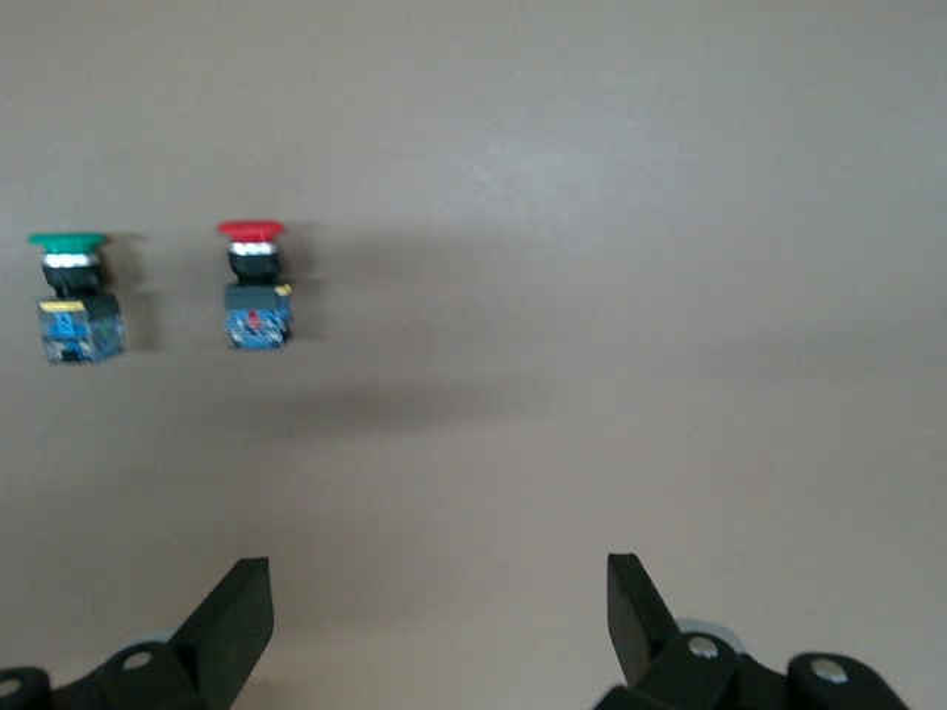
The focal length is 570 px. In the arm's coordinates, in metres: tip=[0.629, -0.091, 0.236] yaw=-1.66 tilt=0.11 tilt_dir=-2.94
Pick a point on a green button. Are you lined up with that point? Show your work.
Green button: at (71, 296)
Spot straight below the gripper: (446, 367)
Offset right in the image ≈ -0.224 m
Offset up in the image ≈ 0.058 m
Image right, in the arm's axes = (cos(yaw), sin(yaw)) = (cos(-1.66), sin(-1.66)) = (-0.089, -0.996)
Image up, in the arm's axes = (-sin(yaw), cos(yaw)) = (0.996, -0.089)
Move = offset right × image right + offset up × image up = -0.224 × (-0.089, -0.996) + 0.058 × (0.996, -0.089) = (0.078, 0.218) m
New position = tip + move = (0.629, -0.091) + (0.078, 0.218) = (0.707, 0.127) m
Length of the move = √(0.078² + 0.218²) = 0.232 m
Lined up (within 0.02 m)? 0.232 ≥ 0.02, so no
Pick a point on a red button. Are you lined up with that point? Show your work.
Red button: at (256, 289)
Spot straight below the gripper: (446, 367)
Offset right in the image ≈ -0.114 m
Offset up in the image ≈ 0.059 m
Image right, in the arm's axes = (cos(yaw), sin(yaw)) = (cos(-1.66), sin(-1.66)) = (-0.089, -0.996)
Image up, in the arm's axes = (-sin(yaw), cos(yaw)) = (0.996, -0.089)
Move = offset right × image right + offset up × image up = -0.114 × (-0.089, -0.996) + 0.059 × (0.996, -0.089) = (0.069, 0.108) m
New position = tip + move = (0.629, -0.091) + (0.069, 0.108) = (0.698, 0.017) m
Length of the move = √(0.069² + 0.108²) = 0.128 m
Lined up (within 0.02 m)? 0.128 ≥ 0.02, so no
